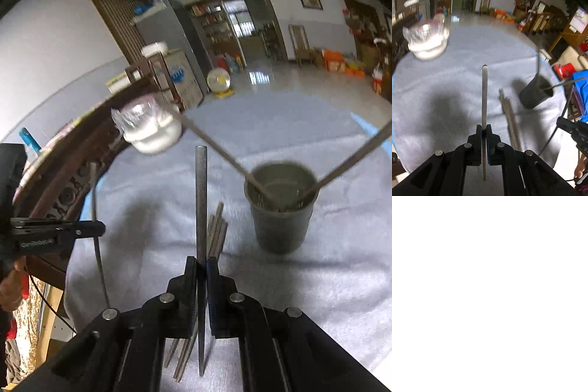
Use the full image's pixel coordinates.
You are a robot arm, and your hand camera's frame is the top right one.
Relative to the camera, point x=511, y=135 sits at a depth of 203 mm.
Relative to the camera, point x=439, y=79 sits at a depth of 225 mm.
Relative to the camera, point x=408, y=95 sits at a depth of 179 mm.
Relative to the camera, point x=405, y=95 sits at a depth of 176 mm.
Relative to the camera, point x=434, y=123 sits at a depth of 172 mm.
